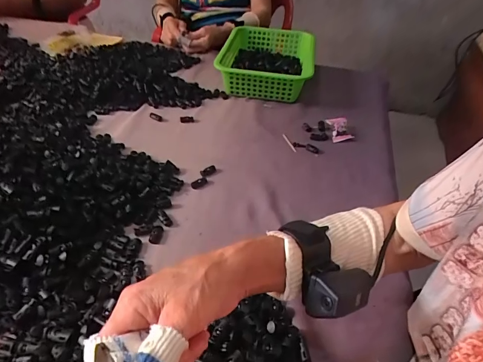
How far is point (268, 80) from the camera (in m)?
0.847
